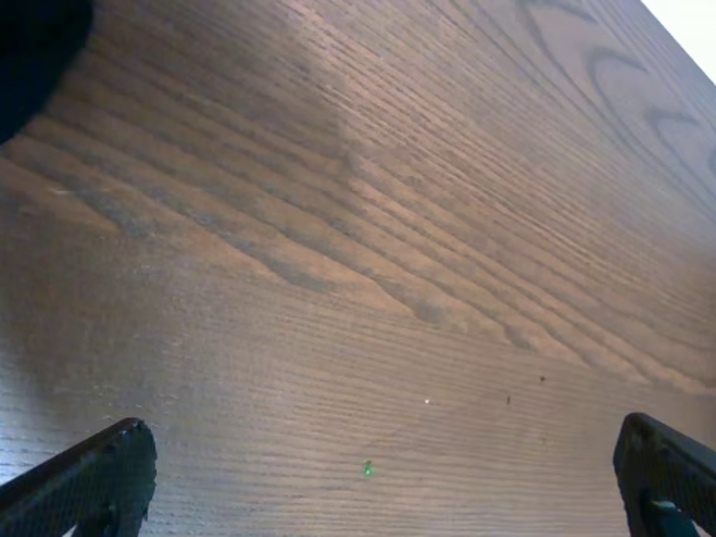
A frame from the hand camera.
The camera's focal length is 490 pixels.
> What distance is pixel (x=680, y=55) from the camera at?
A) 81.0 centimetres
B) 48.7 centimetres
B
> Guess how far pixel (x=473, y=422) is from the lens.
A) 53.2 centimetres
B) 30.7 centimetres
B
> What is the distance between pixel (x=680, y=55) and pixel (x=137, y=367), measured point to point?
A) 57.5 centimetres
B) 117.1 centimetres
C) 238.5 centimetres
A
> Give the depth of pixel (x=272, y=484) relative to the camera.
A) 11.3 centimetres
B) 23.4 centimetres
B
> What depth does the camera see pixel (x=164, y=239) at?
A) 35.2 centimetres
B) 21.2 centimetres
B
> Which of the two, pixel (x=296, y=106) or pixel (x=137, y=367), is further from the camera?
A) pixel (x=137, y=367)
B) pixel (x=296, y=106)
B
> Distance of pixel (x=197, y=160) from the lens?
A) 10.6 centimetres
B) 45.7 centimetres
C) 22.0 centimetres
C
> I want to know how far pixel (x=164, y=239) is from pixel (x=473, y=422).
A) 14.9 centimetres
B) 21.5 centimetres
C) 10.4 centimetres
B
